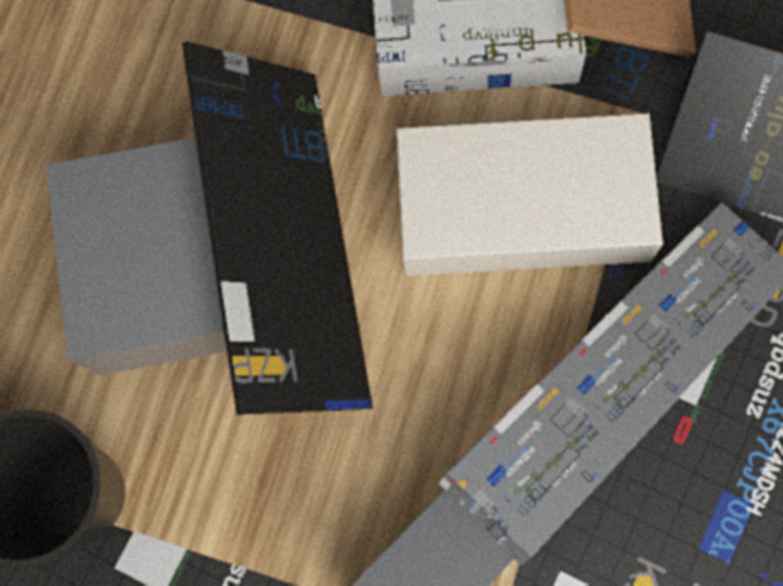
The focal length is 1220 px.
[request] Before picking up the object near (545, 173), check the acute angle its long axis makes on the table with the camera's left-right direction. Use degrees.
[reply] 3 degrees
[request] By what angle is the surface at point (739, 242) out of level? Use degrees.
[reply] 18 degrees
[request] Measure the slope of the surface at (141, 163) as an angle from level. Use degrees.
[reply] 0 degrees
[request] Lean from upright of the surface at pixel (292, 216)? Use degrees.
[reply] 39 degrees
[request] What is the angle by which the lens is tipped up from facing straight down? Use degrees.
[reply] 12 degrees
